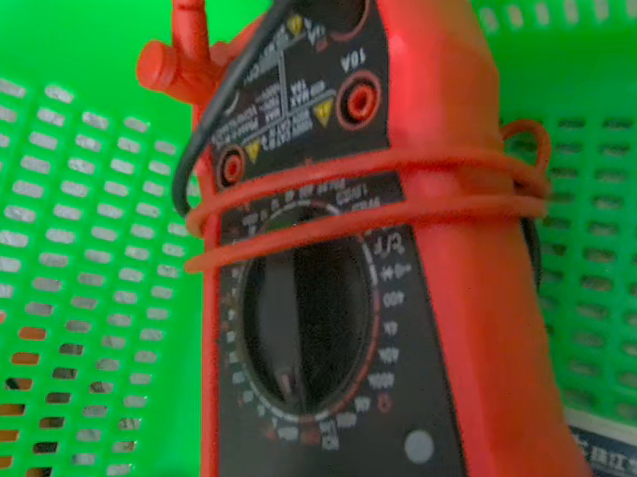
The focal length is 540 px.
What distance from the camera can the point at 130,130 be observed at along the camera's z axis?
0.635 feet

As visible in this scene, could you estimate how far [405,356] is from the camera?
82 millimetres

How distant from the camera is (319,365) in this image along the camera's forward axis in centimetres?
9.4

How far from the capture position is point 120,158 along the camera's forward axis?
194 mm

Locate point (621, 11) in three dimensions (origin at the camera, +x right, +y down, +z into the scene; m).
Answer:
(0.076, -0.053, 0.125)

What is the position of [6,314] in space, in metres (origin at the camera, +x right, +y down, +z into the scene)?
(-0.094, 0.022, 0.181)

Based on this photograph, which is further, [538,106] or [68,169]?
[68,169]

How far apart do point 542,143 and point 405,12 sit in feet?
0.237

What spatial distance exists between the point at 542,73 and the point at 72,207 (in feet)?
0.504

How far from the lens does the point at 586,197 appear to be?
0.443ft

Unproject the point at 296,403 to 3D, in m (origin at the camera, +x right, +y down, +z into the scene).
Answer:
(-0.003, 0.027, 0.096)

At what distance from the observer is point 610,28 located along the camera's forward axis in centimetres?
13.0

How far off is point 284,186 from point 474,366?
44 millimetres

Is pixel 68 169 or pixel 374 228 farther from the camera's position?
pixel 68 169

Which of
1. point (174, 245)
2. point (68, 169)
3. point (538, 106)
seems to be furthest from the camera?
point (174, 245)

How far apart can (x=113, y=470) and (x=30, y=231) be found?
0.085 m

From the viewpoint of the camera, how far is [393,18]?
8.9 cm

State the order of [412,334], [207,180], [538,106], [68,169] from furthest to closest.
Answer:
[68,169] → [538,106] → [207,180] → [412,334]

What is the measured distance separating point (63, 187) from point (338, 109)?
12.4 centimetres

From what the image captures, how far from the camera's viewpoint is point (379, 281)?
0.086 metres

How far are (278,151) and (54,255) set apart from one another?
0.114 metres

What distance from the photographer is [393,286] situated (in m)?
0.085
